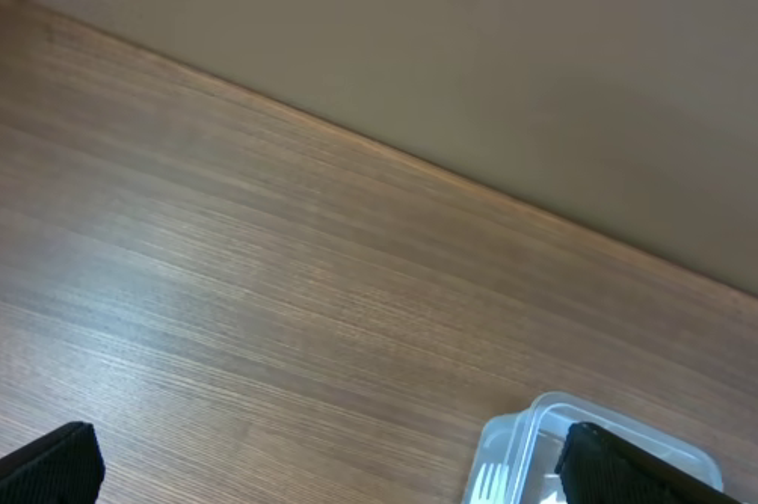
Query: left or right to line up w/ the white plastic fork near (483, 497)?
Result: To reach the white plastic fork near (483, 497), the hand has to go right.
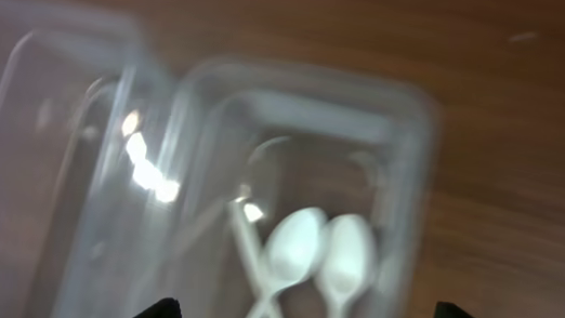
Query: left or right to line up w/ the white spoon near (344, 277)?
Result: To reach the white spoon near (344, 277), the hand has to go right.
